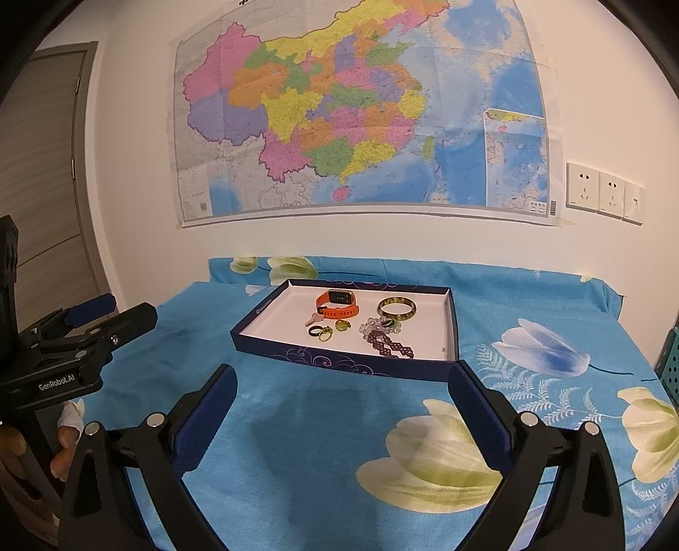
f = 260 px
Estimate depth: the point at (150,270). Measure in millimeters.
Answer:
Somewhere near 817 mm.
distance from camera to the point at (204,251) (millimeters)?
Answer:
666 mm.
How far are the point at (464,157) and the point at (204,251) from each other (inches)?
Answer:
approx 26.9 in
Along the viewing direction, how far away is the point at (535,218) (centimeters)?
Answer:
That's 37.3 cm.
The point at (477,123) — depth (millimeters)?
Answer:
It's 339 mm away.
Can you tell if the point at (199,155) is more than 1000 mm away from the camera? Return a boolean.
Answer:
False
